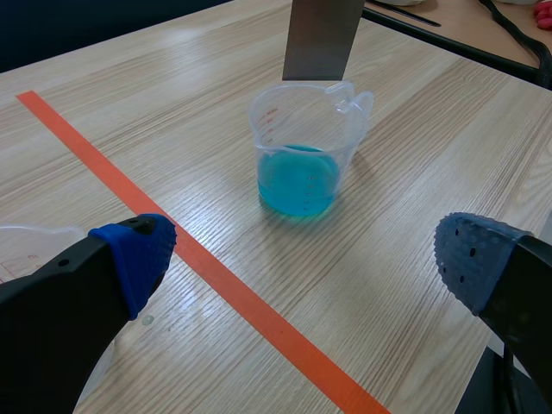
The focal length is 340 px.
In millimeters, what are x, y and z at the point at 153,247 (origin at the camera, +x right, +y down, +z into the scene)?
(-36, 10, 97)

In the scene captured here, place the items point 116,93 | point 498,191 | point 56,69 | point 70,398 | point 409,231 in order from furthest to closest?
point 56,69, point 116,93, point 498,191, point 409,231, point 70,398

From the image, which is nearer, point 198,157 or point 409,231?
point 409,231

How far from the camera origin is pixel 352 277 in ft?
0.90

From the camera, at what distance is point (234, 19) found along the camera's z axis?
576mm

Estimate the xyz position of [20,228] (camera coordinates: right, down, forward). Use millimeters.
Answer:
(-139, 8, 180)

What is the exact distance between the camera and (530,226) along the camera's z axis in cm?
32.2

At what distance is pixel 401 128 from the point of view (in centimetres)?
40.8

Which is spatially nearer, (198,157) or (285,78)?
(285,78)

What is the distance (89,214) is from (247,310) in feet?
0.55

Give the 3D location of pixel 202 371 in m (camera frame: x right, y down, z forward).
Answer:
(-0.050, 0.104, 0.222)

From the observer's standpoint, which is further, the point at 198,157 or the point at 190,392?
the point at 198,157

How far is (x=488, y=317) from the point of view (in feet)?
0.30

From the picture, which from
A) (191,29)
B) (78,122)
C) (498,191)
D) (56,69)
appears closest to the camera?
(498,191)

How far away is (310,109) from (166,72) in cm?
25.4

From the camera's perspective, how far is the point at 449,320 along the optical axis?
255mm

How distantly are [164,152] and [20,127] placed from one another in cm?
16.6

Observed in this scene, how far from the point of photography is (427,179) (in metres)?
0.35

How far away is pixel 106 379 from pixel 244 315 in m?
0.10

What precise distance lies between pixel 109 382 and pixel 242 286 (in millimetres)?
107

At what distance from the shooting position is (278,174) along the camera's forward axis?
27.3 centimetres

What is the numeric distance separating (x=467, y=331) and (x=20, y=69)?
58.6 cm

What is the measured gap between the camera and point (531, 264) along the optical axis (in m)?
0.08
